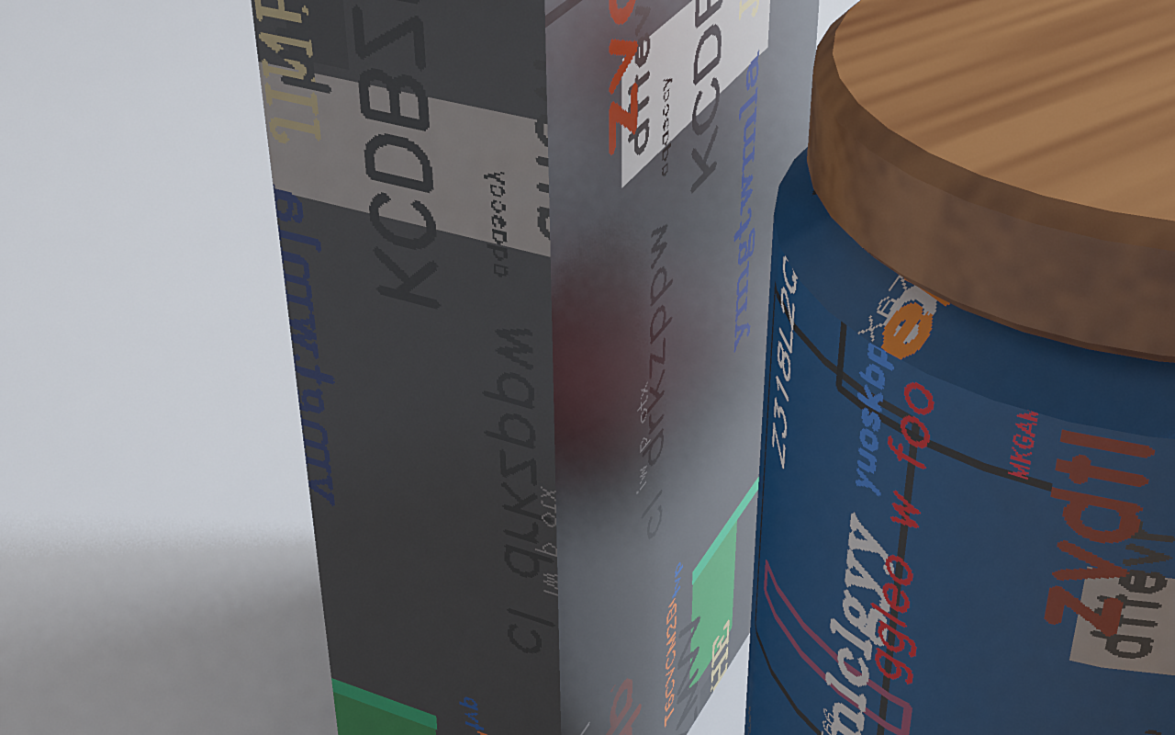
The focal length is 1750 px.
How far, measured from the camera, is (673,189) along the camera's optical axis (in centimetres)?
24.2

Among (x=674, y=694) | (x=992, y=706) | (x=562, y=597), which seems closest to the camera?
(x=992, y=706)

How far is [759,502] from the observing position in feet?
0.728

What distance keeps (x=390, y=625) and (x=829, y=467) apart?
0.091 metres

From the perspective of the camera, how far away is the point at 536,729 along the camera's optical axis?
256 mm

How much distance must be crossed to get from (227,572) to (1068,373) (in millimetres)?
223

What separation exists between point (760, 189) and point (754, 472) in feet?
0.192

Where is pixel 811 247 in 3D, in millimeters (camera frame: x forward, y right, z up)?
(191, 24, 13)

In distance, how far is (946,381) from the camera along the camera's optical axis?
0.173 metres

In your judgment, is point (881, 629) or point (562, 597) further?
point (562, 597)

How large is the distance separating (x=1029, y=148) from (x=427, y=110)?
7.3 cm

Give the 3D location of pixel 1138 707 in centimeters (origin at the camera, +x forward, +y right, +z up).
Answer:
(18.3, 5.8, -3.6)

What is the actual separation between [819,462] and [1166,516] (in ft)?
0.129

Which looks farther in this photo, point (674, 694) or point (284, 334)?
point (284, 334)

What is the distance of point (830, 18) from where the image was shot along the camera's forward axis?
59.4 cm

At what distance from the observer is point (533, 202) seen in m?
0.207

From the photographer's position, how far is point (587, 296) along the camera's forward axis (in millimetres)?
224

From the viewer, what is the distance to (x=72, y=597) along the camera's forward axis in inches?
13.64

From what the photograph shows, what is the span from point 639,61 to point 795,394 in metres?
0.051

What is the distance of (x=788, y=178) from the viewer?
0.207m

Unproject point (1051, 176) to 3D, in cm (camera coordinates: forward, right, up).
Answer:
(16.6, 4.4, 1.8)

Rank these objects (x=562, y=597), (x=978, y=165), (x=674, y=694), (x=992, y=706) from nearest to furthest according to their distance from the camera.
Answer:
(x=978, y=165)
(x=992, y=706)
(x=562, y=597)
(x=674, y=694)

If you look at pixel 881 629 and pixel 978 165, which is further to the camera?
pixel 881 629
